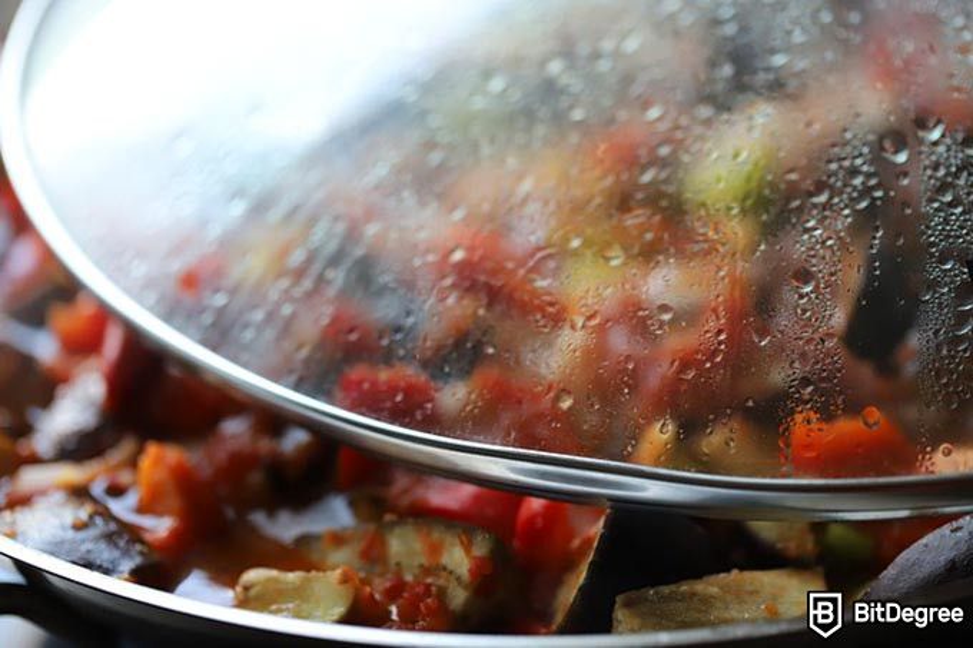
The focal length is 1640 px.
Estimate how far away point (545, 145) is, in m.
0.31
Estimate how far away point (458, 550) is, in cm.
31.8
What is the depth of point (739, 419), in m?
0.28
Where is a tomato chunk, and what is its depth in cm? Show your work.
Pixel: (455, 502)
Endpoints: (389, 488), (515, 517)
Size in pixels = √((515 - 389)² + (517 - 488)²) = 129 px
Real size ≈ 2.6 cm
Depth = focal length · real size / size in pixels = 1640 · 2.6 / 129 = 33.1 cm
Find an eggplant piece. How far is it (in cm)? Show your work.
Pixel: (428, 560)
Endpoints: (299, 540), (511, 580)
Size in pixels = √((511 - 299)² + (580 - 540)²) = 216 px
Real size ≈ 4.2 cm
Depth = focal length · real size / size in pixels = 1640 · 4.2 / 216 = 31.9 cm
